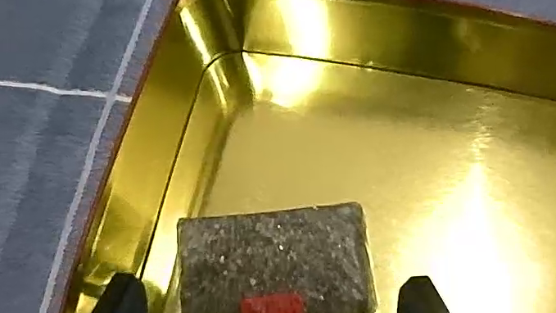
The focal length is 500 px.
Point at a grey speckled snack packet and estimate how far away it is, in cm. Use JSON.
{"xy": [313, 252], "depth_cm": 14.6}
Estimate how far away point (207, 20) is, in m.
0.177
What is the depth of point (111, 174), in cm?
14.2
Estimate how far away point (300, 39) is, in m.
0.186
